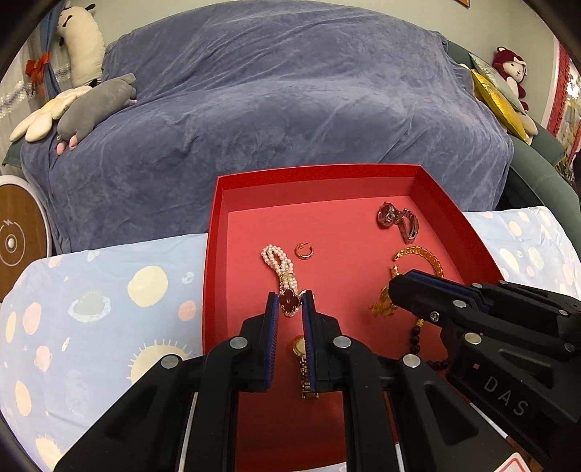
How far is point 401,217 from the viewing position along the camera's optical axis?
23.2 cm

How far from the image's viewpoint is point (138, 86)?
2.345 ft

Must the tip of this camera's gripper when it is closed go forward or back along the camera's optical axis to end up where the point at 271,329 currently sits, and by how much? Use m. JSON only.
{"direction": "back", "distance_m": 0.042}

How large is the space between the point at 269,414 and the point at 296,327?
72 millimetres

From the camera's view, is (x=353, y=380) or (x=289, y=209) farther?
(x=289, y=209)

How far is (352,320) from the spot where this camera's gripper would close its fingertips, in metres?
0.07

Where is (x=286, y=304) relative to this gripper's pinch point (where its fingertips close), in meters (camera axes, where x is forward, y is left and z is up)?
(0.045, 0.004, -0.014)

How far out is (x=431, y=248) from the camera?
0.21 m

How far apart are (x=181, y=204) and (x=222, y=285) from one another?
0.60 metres

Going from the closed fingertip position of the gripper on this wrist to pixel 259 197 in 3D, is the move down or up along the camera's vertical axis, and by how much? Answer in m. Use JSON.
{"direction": "up", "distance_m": 0.085}

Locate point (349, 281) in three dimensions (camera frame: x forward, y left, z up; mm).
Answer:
(194, -51, -33)

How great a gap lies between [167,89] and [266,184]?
0.94 meters

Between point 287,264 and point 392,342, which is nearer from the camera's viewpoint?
point 392,342

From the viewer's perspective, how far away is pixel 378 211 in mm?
241

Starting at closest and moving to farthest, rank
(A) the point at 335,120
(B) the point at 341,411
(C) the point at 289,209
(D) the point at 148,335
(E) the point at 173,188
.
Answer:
(B) the point at 341,411 < (D) the point at 148,335 < (C) the point at 289,209 < (A) the point at 335,120 < (E) the point at 173,188

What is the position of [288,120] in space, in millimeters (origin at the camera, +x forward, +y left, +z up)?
(553, 9, 339)

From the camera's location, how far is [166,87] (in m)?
0.71

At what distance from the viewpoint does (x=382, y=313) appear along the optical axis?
17.2cm

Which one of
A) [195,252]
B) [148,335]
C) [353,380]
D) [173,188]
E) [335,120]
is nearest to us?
[353,380]

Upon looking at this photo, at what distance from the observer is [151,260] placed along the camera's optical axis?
0.673 feet

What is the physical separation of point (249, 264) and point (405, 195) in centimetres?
21.6

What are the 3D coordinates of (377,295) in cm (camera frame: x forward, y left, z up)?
(18.5, -7.5, -4.5)

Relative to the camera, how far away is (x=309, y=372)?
2.78 inches

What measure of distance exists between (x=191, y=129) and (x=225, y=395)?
2.163 feet

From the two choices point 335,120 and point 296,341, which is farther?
point 335,120

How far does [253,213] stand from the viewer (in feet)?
0.81

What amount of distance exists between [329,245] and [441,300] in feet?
0.45
